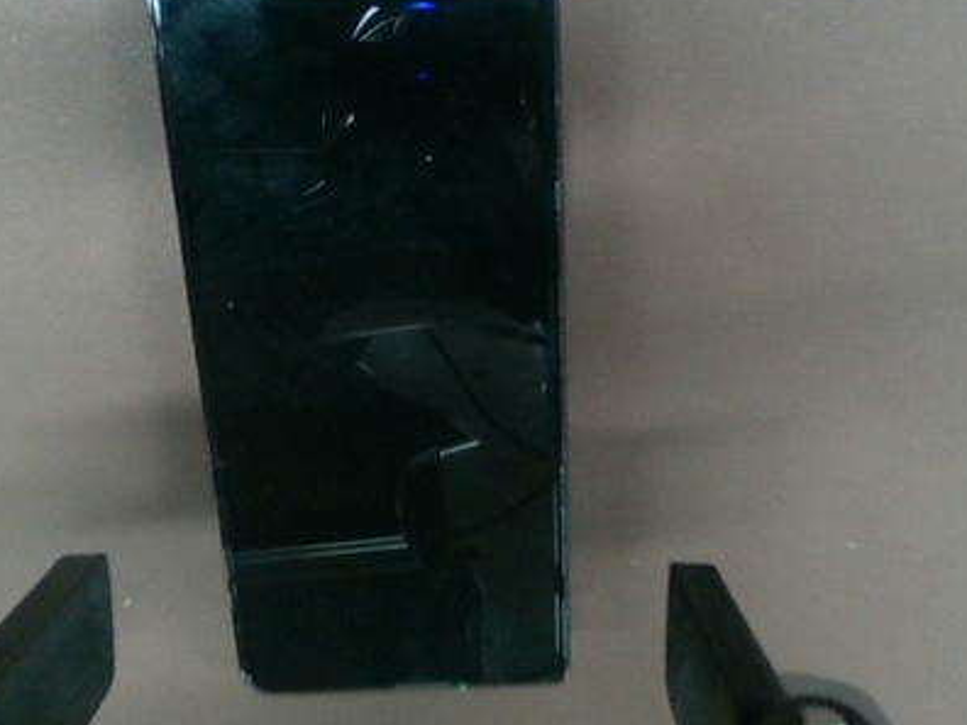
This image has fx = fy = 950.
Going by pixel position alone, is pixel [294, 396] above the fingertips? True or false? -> true
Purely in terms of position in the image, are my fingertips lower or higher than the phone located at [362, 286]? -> lower
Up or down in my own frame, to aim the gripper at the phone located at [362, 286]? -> up
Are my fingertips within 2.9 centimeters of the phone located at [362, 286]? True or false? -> false
